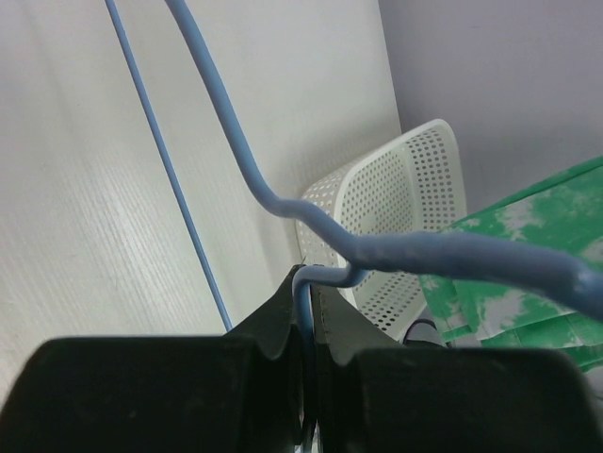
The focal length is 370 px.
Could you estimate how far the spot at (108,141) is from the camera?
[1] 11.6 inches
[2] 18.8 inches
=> [1]
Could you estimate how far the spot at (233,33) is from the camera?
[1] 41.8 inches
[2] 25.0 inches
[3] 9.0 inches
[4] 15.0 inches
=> [4]
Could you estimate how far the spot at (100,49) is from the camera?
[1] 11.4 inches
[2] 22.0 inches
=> [1]
